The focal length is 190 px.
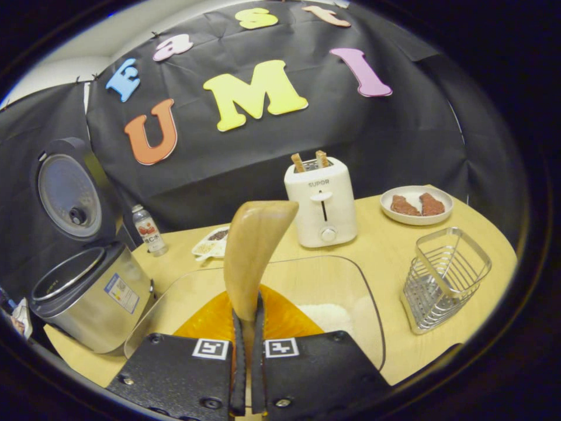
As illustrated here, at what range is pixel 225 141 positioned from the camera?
65.7 cm

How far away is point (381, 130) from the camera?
24.16 inches

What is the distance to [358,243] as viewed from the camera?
0.374 metres

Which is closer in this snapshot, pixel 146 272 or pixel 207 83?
pixel 146 272

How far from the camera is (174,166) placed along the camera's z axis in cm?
68.3

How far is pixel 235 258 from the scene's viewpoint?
88 millimetres

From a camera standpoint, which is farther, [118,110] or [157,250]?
[118,110]

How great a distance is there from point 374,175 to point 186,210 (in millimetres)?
813

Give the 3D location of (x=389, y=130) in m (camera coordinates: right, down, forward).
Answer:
(0.465, -0.360, 0.610)

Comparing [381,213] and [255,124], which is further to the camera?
[255,124]

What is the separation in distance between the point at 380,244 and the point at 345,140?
0.476 meters

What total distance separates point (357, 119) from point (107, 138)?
1.208 m

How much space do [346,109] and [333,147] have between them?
0.186m

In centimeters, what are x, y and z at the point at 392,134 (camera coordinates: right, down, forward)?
(47.9, -34.4, 61.5)

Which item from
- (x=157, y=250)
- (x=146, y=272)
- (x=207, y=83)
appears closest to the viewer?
(x=146, y=272)

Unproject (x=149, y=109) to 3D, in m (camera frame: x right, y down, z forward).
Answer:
(-0.572, -0.554, 0.597)

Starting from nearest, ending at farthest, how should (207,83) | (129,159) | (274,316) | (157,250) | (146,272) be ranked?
(274,316)
(146,272)
(157,250)
(207,83)
(129,159)

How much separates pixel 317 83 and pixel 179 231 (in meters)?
0.917

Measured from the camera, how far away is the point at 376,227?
41.4 centimetres

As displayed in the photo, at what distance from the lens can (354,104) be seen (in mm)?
582

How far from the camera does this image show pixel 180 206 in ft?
2.423

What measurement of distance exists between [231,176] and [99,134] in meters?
0.865

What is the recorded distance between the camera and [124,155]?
0.657 m
